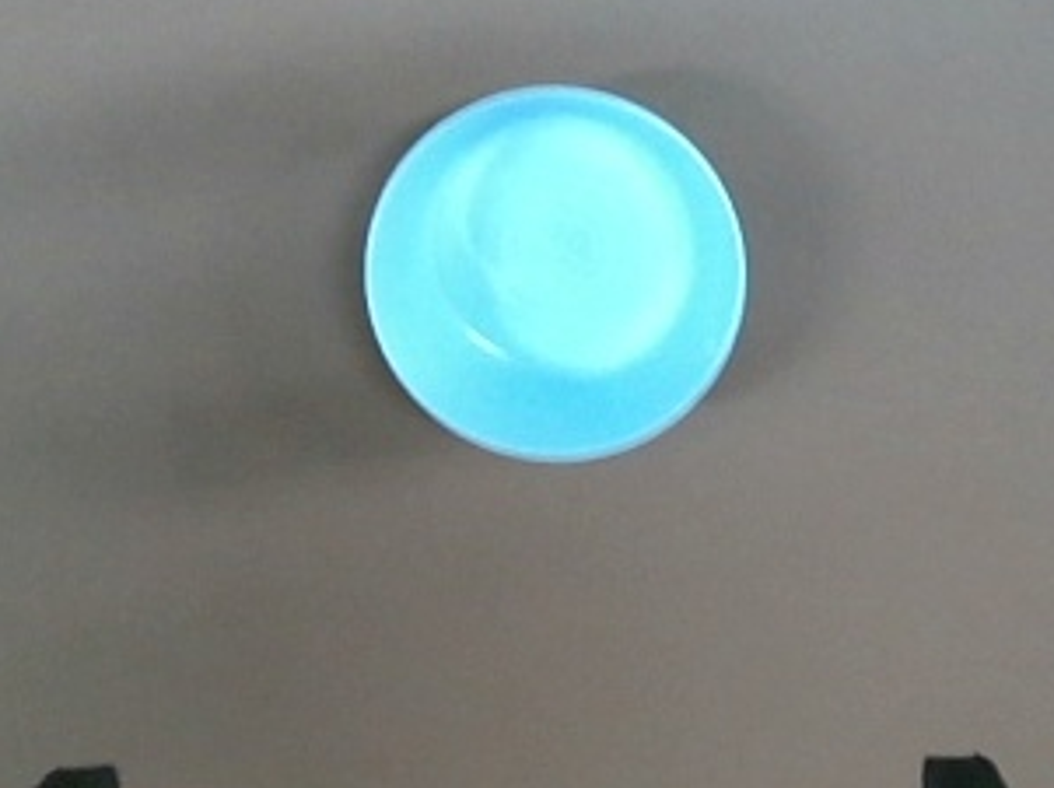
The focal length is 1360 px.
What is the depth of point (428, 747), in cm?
51.6
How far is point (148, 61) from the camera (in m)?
0.456
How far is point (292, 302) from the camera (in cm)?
47.6
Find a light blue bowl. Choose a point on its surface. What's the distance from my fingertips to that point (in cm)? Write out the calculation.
Where the fingertips would meet: at (525, 786), depth: about 16.4 cm
Light blue bowl: at (555, 274), depth: about 47.1 cm
Forward = object depth - fingertip depth = 47.1 - 16.4 = 30.7 cm
Right of the fingertips: about -1.0 cm
Down from the fingertips: about -6.6 cm
Total distance = sqrt(forward^2 + right^2 + down^2) = sqrt(30.7^2 + (-1.0)^2 + (-6.6)^2) = 31.4 cm
